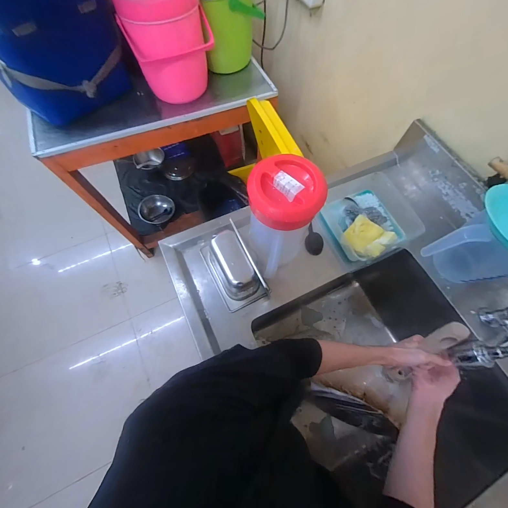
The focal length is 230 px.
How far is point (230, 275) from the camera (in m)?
0.476
